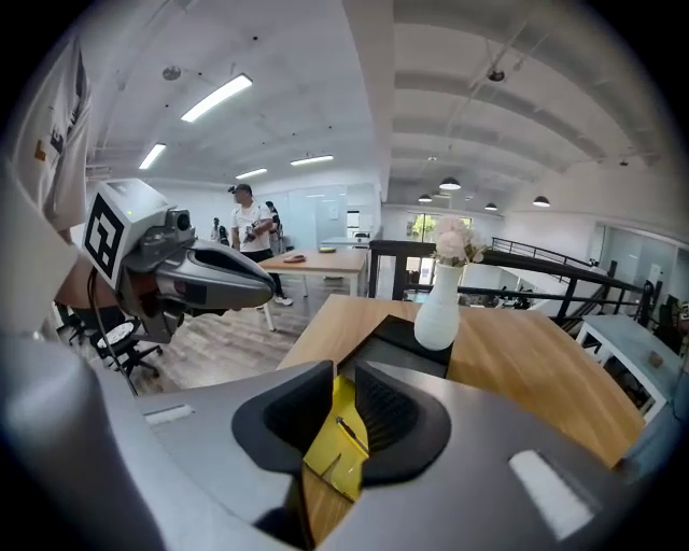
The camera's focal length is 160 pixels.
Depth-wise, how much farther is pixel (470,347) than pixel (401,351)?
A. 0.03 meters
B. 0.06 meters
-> B. 0.06 meters
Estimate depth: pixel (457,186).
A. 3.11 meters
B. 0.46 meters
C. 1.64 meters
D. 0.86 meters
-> A. 3.11 meters
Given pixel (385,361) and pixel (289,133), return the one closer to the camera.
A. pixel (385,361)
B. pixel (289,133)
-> A. pixel (385,361)
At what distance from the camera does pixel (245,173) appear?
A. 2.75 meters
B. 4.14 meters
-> B. 4.14 meters
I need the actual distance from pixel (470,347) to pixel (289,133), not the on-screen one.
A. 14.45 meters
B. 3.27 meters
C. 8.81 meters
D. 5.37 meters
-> D. 5.37 meters
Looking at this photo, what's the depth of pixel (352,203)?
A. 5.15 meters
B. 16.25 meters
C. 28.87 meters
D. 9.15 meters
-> A. 5.15 meters
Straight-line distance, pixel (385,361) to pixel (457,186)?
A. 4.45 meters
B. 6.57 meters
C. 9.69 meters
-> A. 4.45 meters
